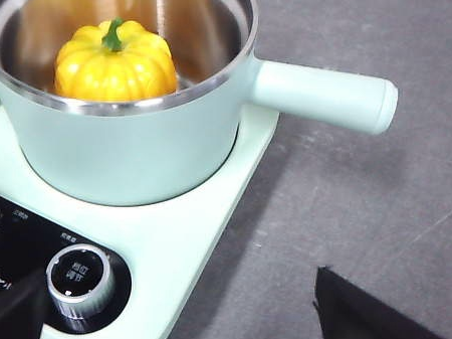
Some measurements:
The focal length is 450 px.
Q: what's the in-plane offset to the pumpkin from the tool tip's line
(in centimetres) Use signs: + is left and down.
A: 4.1, -3.5
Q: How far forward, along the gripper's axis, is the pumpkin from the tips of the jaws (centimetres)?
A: 18.8
